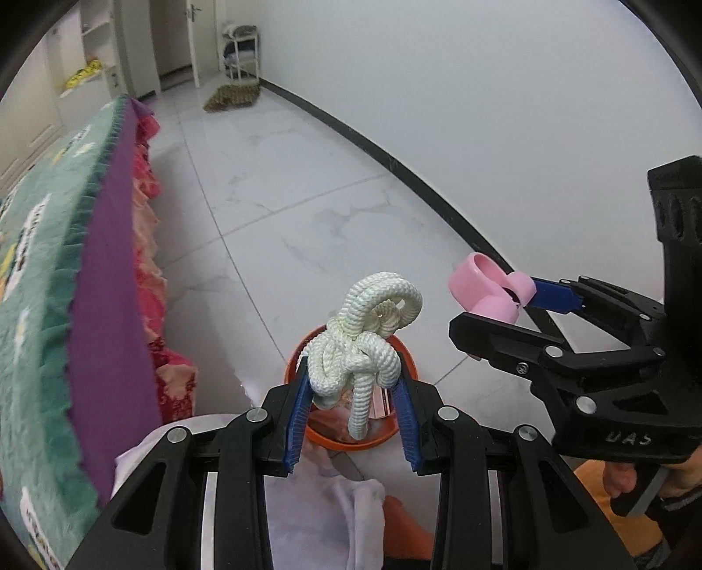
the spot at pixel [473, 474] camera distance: 5.2 cm.
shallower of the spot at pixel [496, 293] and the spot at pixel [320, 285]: The spot at pixel [496, 293].
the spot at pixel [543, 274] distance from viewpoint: 73.4 cm.
